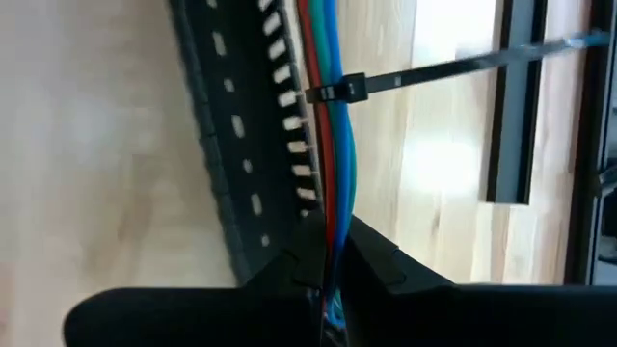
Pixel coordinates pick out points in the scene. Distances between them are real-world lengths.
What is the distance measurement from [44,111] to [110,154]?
35mm

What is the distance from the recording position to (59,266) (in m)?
0.158

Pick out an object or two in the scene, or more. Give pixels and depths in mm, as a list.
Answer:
- black ziptie (332,93): 72 mm
- black comb-toothed duct (241,145): 187 mm

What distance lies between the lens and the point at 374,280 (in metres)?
0.061

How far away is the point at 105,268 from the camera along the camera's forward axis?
16.7 cm

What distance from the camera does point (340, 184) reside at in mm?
78

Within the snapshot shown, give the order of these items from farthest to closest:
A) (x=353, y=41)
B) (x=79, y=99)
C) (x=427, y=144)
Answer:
1. (x=427, y=144)
2. (x=353, y=41)
3. (x=79, y=99)

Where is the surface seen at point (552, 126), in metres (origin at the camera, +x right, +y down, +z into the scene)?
(0.255, -0.049, 0.319)

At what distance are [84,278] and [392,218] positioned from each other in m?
0.203

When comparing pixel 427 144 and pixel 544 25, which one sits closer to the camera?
pixel 427 144

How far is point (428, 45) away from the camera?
0.249 metres

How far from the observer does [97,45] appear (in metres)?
0.160

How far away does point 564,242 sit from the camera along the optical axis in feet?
1.112

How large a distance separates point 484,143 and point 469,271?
0.387 ft

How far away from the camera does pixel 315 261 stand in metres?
0.068

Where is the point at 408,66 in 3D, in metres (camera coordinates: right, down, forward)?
(0.079, -0.083, 0.242)

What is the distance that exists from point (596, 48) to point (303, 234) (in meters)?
0.441

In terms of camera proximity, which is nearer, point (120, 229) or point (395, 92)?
point (120, 229)
